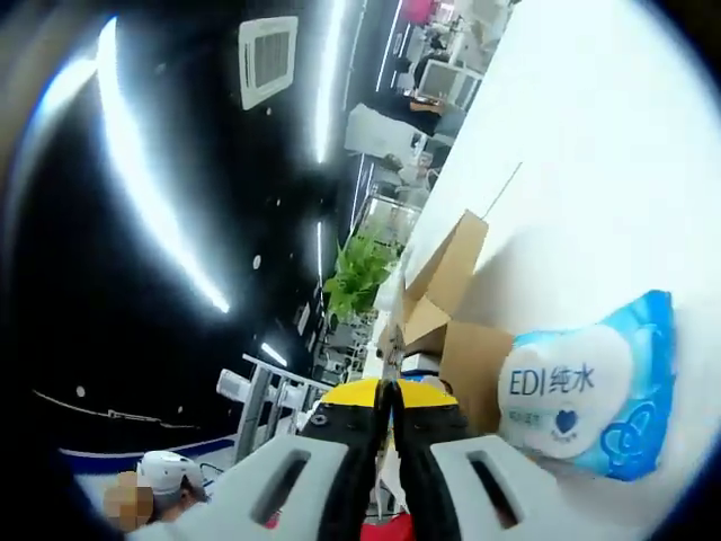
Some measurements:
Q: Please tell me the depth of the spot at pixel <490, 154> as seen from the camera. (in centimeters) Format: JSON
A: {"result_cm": 46.4}
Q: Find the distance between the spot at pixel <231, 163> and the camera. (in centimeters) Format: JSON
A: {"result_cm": 192.8}
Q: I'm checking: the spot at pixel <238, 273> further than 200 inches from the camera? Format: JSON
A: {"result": false}
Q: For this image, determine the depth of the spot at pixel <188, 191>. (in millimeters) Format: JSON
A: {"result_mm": 1521}
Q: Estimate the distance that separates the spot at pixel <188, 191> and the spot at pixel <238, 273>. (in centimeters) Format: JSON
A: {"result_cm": 141.9}
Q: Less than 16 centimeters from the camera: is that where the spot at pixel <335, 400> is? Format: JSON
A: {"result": true}
